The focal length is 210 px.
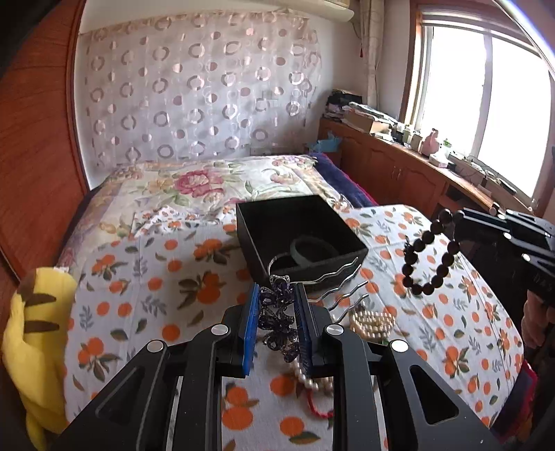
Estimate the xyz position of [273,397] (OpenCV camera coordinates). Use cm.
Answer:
(-0.3, 14.4, 15.2)

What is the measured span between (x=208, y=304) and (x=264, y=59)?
2.078m

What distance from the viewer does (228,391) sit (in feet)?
0.496

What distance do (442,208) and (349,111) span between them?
1.181 meters

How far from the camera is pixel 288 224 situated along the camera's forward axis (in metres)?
0.317

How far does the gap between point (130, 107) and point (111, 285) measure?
1.928 meters

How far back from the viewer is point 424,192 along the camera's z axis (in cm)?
115.0

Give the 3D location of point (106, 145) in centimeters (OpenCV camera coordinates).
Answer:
(-158.4, -83.9, 137.5)

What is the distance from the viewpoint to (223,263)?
26.9 centimetres

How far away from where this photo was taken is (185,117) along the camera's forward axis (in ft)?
5.135

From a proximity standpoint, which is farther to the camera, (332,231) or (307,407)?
(332,231)

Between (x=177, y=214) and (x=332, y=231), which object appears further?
(x=177, y=214)

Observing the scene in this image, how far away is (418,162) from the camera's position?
1133 millimetres

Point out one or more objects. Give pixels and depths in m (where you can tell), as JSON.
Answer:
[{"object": "yellow plush toy", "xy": [38, 333]}, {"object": "orange-print sheet", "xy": [156, 278], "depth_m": 0.237}, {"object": "cluttered cabinet", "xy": [399, 156], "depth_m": 1.276}, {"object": "red cord", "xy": [312, 407]}, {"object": "floral quilt", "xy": [208, 180], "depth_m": 1.038}, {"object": "pearl strand", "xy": [371, 323]}]

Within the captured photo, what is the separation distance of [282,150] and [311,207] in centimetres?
196.0

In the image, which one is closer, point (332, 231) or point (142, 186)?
point (332, 231)

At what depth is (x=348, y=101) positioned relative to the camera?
1.684 metres

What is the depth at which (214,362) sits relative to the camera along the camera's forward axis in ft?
0.198
